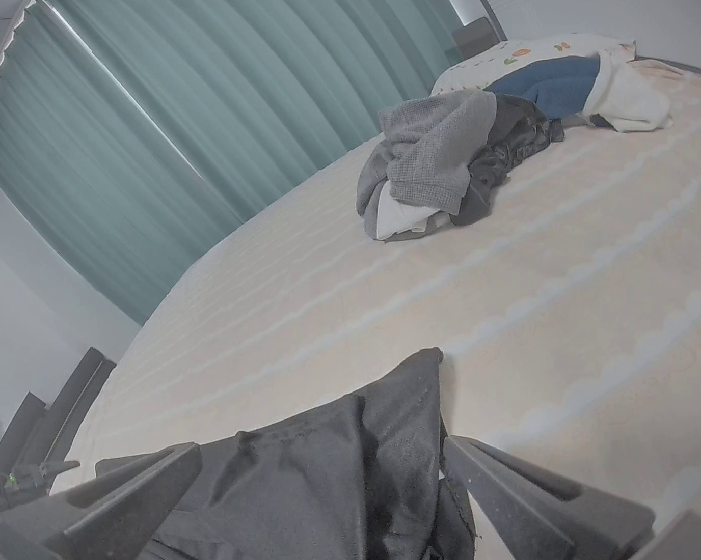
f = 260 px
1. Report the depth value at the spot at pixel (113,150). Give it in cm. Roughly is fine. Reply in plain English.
Relative to the camera, the spot at pixel (113,150) sits at a depth of 123 cm.
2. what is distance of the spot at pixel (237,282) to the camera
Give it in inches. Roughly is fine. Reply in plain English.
Seen from the camera, the spot at pixel (237,282) lies at a depth of 24 in.
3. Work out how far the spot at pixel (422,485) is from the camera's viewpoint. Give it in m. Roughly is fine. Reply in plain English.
The z-distance from the camera to the spot at pixel (422,485) is 0.12 m.
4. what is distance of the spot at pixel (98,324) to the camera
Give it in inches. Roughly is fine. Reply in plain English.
The estimated depth of the spot at pixel (98,324) from the camera is 67 in.
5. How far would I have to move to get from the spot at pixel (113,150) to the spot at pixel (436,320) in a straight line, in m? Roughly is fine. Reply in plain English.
distance from the spot at pixel (113,150) to the spot at pixel (436,320) is roughly 2.09 m
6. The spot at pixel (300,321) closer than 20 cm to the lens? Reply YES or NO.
NO.
